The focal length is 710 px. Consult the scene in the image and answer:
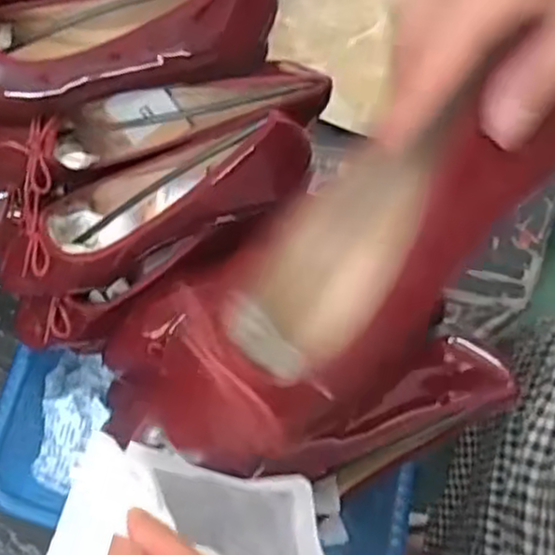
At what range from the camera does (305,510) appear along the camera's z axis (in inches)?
15.21

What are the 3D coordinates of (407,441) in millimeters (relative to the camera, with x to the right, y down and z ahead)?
(95, 123, 585)

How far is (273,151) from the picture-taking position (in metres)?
0.45

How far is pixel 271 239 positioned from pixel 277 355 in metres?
0.06

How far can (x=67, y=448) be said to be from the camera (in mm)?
625

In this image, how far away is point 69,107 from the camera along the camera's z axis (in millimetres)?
473

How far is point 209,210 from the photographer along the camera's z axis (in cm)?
47.9

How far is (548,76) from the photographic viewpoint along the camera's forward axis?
27.9 centimetres

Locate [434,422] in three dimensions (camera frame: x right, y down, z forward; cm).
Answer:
(10.9, 10.3, 55.6)

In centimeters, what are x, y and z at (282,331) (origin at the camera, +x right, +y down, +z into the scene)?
(0.0, 2.4, 34.1)

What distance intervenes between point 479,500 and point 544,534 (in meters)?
0.17

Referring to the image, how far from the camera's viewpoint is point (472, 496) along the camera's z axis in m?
0.70

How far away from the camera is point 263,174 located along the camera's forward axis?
18.18 inches

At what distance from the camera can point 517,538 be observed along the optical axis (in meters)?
0.53
